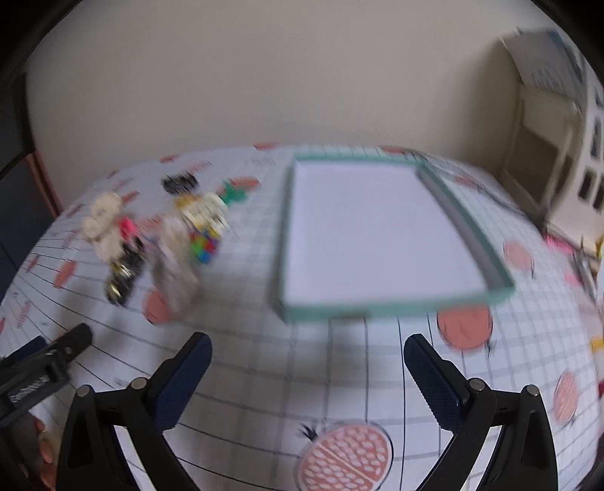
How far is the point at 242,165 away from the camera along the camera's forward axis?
40.8 centimetres

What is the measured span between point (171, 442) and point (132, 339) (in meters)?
0.11

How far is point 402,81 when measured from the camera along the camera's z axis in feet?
1.21

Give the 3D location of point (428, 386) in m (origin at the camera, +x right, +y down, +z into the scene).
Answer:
(0.051, 0.050, 0.077)

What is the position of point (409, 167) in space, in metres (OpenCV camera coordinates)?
(0.182, -0.174, 0.355)

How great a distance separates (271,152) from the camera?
449 mm

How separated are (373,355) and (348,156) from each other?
314mm

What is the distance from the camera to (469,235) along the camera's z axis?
22.6 centimetres

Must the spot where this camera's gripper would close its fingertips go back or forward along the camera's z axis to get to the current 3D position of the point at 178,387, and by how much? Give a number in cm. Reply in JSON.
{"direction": "back", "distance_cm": 6.0}

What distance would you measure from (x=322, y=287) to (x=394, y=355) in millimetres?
88

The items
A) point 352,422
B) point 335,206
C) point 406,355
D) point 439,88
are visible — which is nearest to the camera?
point 406,355

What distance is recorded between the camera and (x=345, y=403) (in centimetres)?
14.2

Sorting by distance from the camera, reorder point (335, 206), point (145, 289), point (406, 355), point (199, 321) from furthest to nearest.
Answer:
point (335, 206), point (145, 289), point (199, 321), point (406, 355)

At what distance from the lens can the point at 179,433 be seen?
0.401ft

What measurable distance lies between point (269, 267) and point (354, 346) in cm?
11.3

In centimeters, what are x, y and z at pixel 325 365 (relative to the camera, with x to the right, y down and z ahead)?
(1.4, 7.4, 16.3)

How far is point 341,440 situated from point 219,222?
27.8cm

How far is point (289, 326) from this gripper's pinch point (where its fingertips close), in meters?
0.06

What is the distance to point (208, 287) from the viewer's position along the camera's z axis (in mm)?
216

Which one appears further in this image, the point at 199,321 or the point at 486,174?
the point at 486,174

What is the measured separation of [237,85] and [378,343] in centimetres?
61.2

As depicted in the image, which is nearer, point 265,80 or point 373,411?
point 373,411

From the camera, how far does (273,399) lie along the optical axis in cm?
14.6

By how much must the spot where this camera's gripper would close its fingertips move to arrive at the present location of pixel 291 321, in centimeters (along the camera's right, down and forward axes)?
(-1.3, 0.9, 6.0)

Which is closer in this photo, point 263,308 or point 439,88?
point 263,308

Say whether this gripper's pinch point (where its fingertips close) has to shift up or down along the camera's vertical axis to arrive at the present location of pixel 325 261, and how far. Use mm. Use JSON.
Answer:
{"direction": "up", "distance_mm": 41}

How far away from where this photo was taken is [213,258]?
243 millimetres
